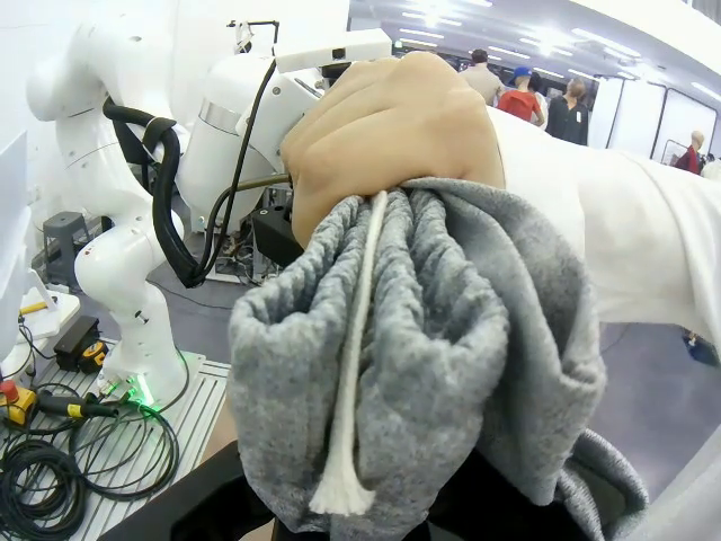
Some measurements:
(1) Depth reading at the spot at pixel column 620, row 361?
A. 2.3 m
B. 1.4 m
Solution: A. 2.3 m
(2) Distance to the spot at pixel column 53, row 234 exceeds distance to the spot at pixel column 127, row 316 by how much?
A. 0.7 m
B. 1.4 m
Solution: B. 1.4 m
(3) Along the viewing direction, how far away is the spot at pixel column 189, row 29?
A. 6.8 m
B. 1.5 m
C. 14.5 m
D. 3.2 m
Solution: D. 3.2 m
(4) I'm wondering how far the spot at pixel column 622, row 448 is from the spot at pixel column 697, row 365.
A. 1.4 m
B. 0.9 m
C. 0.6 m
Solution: A. 1.4 m
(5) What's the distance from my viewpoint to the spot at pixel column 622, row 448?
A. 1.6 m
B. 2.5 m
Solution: A. 1.6 m
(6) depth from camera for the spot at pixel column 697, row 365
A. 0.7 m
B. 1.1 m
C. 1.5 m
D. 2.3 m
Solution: D. 2.3 m
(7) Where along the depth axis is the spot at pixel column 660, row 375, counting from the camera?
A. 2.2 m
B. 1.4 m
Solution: A. 2.2 m
